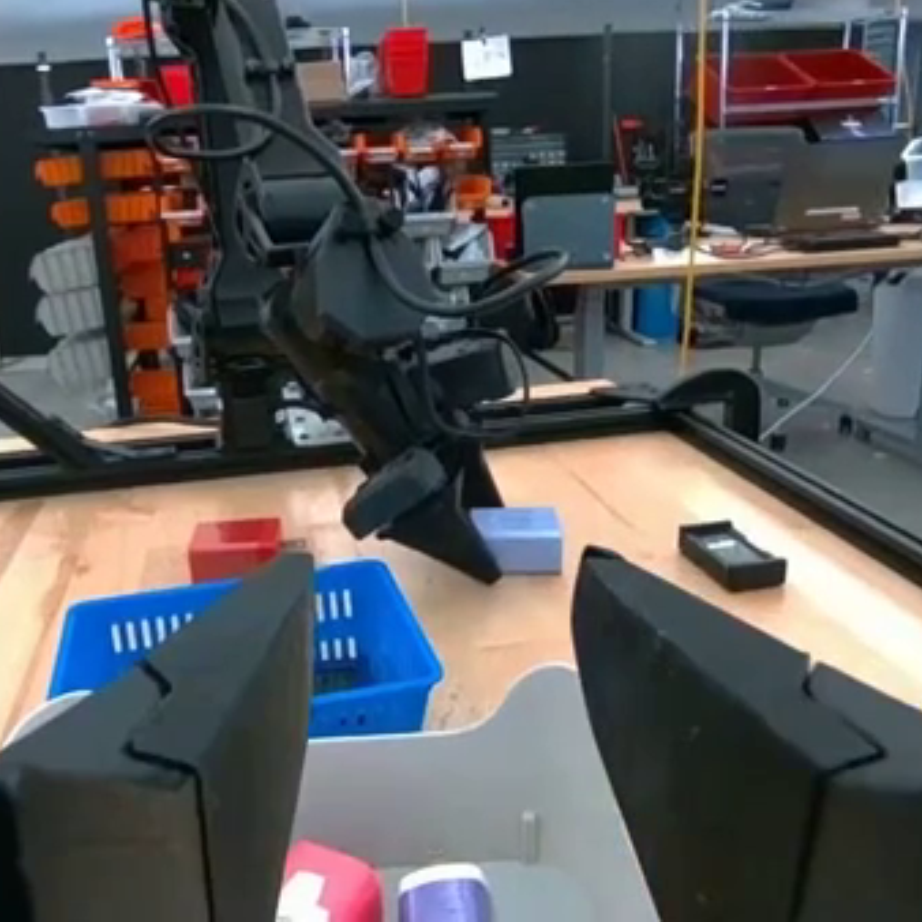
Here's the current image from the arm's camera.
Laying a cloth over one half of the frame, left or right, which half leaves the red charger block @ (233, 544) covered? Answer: left
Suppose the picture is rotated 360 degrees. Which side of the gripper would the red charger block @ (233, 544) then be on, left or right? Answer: left
